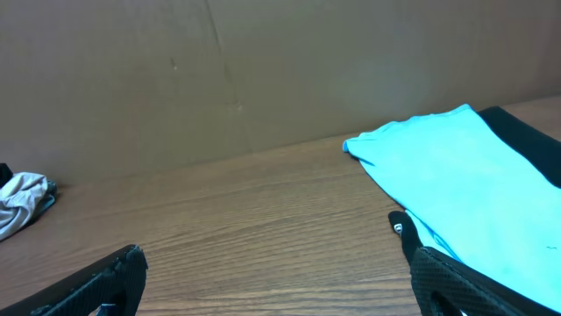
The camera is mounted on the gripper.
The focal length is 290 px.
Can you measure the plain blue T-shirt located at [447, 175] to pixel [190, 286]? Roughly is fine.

About 14 inches.

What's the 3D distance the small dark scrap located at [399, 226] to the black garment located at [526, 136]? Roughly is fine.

About 11 inches.

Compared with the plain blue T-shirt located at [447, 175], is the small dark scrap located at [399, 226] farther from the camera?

No.

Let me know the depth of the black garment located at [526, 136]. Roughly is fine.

About 17 inches.

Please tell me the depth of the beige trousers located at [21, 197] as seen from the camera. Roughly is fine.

About 23 inches.

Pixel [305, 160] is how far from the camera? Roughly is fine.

About 22 inches.

